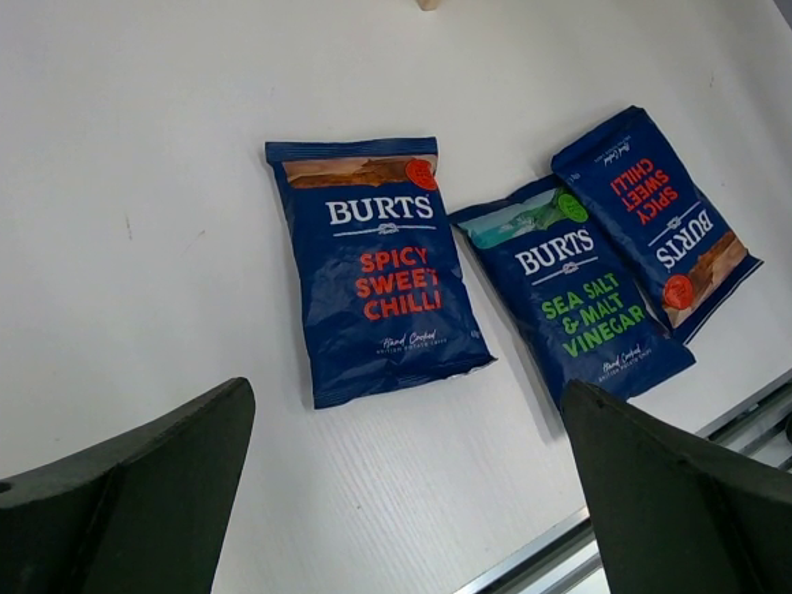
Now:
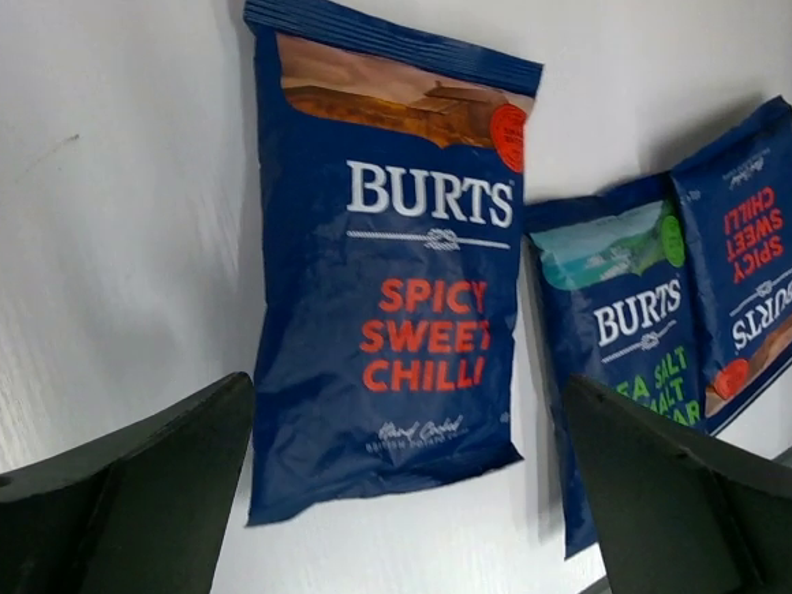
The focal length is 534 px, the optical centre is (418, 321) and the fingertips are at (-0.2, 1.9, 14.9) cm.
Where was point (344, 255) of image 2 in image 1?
[335, 247]
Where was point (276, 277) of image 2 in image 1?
[302, 265]
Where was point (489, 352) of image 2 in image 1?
[441, 287]
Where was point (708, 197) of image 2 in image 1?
[587, 175]
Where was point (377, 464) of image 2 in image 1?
[386, 362]
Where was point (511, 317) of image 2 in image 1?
[456, 270]
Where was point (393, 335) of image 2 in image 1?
[375, 284]
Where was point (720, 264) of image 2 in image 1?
[622, 214]
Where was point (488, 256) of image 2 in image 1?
[421, 233]
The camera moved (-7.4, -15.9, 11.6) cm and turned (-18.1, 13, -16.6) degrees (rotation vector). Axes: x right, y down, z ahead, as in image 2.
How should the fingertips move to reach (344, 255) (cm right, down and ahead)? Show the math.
Same point in image 1: (335, 247)
Lens distortion: small
Without the rotation = (335, 247) rotated by (18.1, -13, 16.6) degrees = (245, 6)
Parallax in y = 6 - 255 = -249 px
Pixels from centre = 6 - 321 = -315 px
Depth = (focal length * move down - pixels from centre * move ahead) / parallax = (534 * (-15.9) - (-315) * 11.6) / (-249) = (-8490.6 - (-3654)) / (-249) = -4836.6 / (-249) = 19.4 cm
Right of the camera = (x - centre x) * depth / focal length = (344 - 418) * 19.4 / 534 = -2.7 cm
Down from the camera = (y - centre y) * depth / focal length = (255 - 321) * 19.4 / 534 = -2.4 cm
From the fingertips = (right, down, depth) - fingertips = (-2.7, -2.4, 19.4) - (-0.2, 1.9, 14.9) = (-2.5, -4.3, 4.5) cm
Between the fingers? no
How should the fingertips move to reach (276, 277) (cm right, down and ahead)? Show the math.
Same point in image 1: (302, 265)
Lens distortion: small
Without the rotation = (302, 265) rotated by (18.1, -13, 16.6) degrees = (200, 13)
Parallax in y = 13 - 277 = -264 px
Pixels from centre = 13 - 321 = -308 px
Depth = (focal length * move down - pixels from centre * move ahead) / parallax = (534 * (-15.9) - (-308) * 11.6) / (-264) = (-8490.6 - (-3572.8)) / (-264) = -4917.8 / (-264) = 18.6 cm
Right of the camera = (x - centre x) * depth / focal length = (276 - 418) * 18.6 / 534 = -4.9 cm
Down from the camera = (y - centre y) * depth / focal length = (277 - 321) * 18.6 / 534 = -1.5 cm
From the fingertips = (right, down, depth) - fingertips = (-4.9, -1.5, 18.6) - (-0.2, 1.9, 14.9) = (-4.7, -3.4, 3.7) cm
Between the fingers? no
